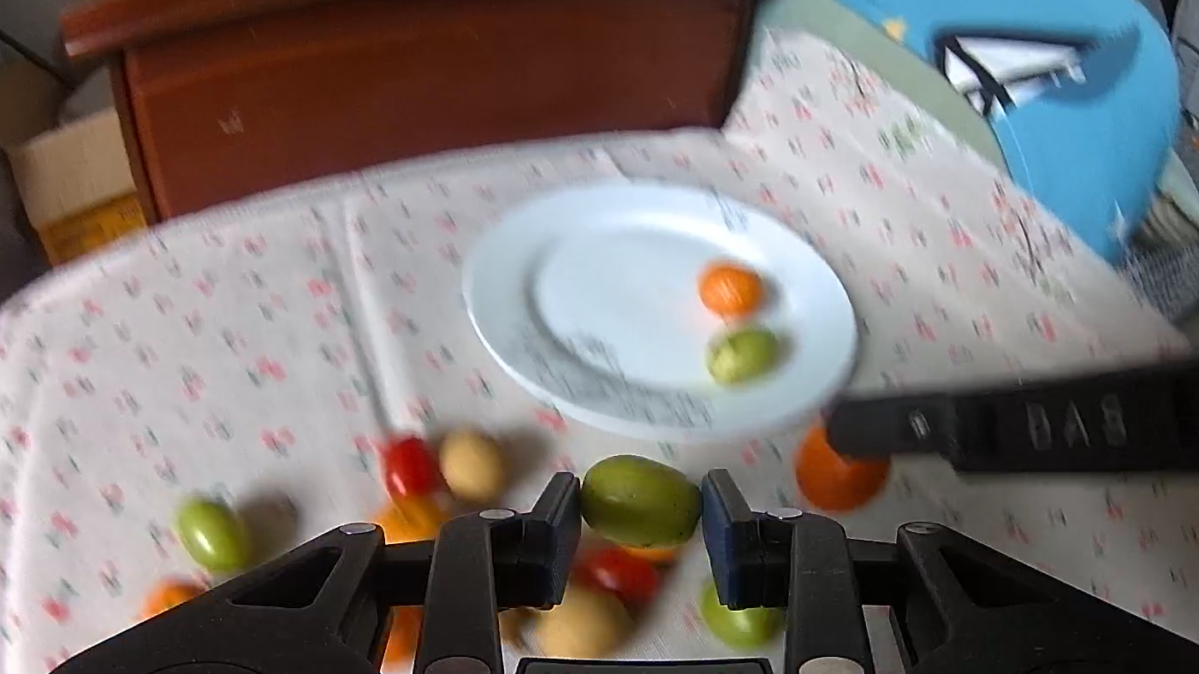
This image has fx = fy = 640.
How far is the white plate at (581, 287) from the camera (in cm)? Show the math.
Real size ~ 20.4 cm
Opposite edges: (466, 304), (854, 319)
Size in pixels = sqrt((854 - 466)**2 + (319 - 304)**2) = 388 px
Distance = focal length * real size / size in pixels = 640 * 20.4 / 388 = 33.6 cm
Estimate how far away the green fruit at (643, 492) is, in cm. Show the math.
Real size ~ 2.1 cm
Opposite edges: (625, 545), (654, 461)
Size in pixels = sqrt((654 - 625)**2 + (545 - 461)**2) = 89 px
Distance = focal length * real size / size in pixels = 640 * 2.1 / 89 = 15.1 cm
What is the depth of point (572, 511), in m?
0.129
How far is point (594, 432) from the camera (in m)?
0.273
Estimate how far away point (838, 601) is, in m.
0.075
